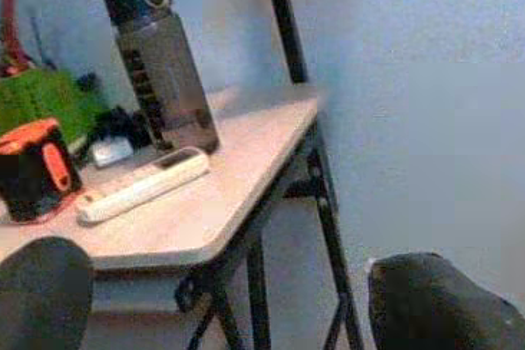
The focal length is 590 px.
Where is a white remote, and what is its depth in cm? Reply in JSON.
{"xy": [184, 165], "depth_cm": 58.0}
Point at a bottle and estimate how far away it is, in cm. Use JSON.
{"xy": [152, 40], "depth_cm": 58.5}
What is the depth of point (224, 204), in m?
0.51
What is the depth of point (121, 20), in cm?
58.1
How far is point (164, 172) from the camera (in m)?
0.57
